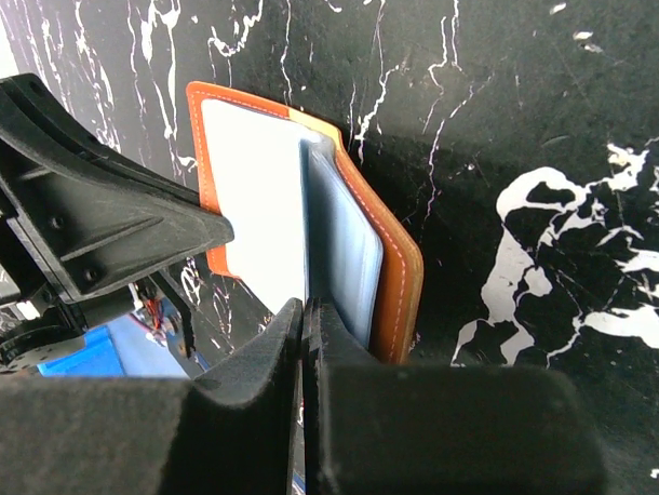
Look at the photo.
> Measure the straight-line distance from the surface at (128, 351) to the surface at (413, 95).
About 0.667m apart.
> Which is farther from the spot the photo was taken from, the surface at (218, 71) or the surface at (65, 472)?
The surface at (218, 71) is deeper.
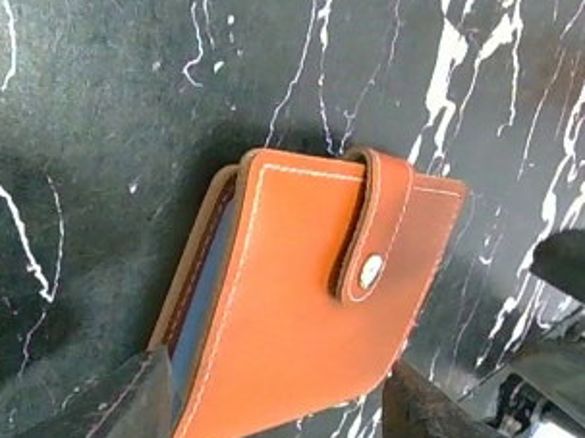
> Measure the straight-line distance from the surface at (522, 410) to the surface at (336, 371).
About 0.309m apart.
> Which is farther from the spot the photo was taken from, the surface at (522, 410) or the surface at (103, 78)?
The surface at (522, 410) is deeper.
